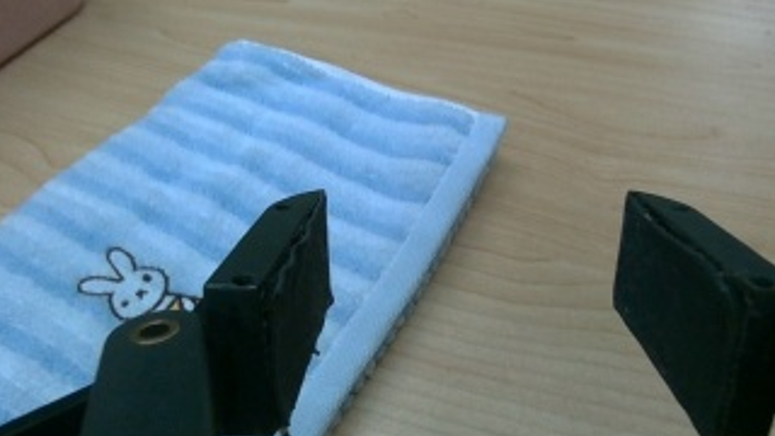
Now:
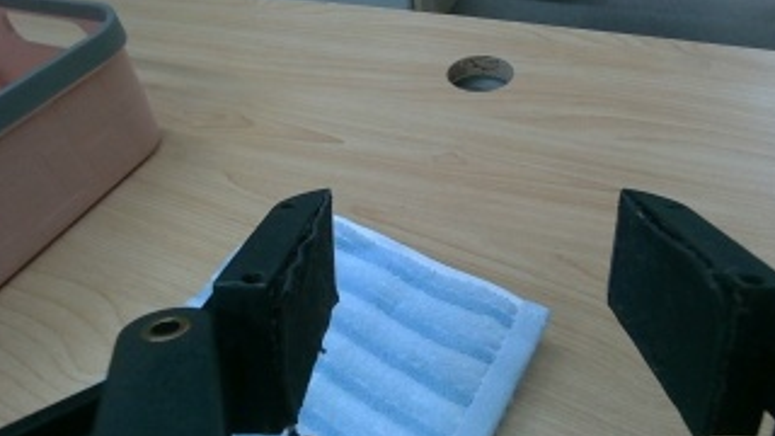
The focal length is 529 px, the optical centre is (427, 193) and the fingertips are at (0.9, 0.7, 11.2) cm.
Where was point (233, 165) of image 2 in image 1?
[169, 23]
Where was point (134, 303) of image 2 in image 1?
[64, 146]
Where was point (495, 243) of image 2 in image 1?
[448, 82]
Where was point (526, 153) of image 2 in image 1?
[479, 9]
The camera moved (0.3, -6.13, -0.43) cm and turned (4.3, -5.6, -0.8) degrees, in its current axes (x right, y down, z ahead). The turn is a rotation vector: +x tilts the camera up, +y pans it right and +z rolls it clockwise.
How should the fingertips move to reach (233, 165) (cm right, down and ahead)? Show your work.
Same point in image 1: (169, 23)
Lens distortion: small
Corrected for the turn = (169, 23) rotated by (-4.3, 5.6, 0.8) degrees = (237, 69)
Shift in y = 69 - 165 = -96 px
Pixels from centre = 69 - 193 = -124 px
Depth = (focal length × move down - pixels from centre × move ahead) / shift = (529 × (-6.13) - (-124) × (-0.43)) / (-96) = (-3242.77 - 53.32) / (-96) = -3296.09 / (-96) = 34.3 cm
Right of the camera = (x - centre x) × depth / focal length = (233 - 427) × 34.3 / 529 = -12.6 cm
Down from the camera = (y - centre y) × depth / focal length = (165 - 193) × 34.3 / 529 = -1.8 cm
Offset = (right, down, depth) - fingertips = (-12.6, -1.8, 34.3) - (0.9, 0.7, 11.2) = (-13.5, -2.5, 23.1) cm
Is that point where the fingertips would close? no
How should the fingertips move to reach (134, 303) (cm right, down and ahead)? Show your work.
Same point in image 1: (64, 146)
Lens distortion: small
Corrected for the turn = (64, 146) rotated by (-4.3, 5.6, 0.8) degrees = (137, 183)
Shift in y = 183 - 303 = -120 px
Pixels from centre = 183 - 193 = -10 px
Depth = (focal length × move down - pixels from centre × move ahead) / shift = (529 × (-6.13) - (-10) × (-0.43)) / (-120) = (-3242.77 - 4.3) / (-120) = -3247.07 / (-120) = 27.1 cm
Right of the camera ≈ -15.2 cm
Down from the camera ≈ 5.7 cm
Offset = (right, down, depth) - fingertips = (-15.2, 5.7, 27.1) - (0.9, 0.7, 11.2) = (-16.1, 5.0, 15.9) cm
Is that point where the fingertips would close? no
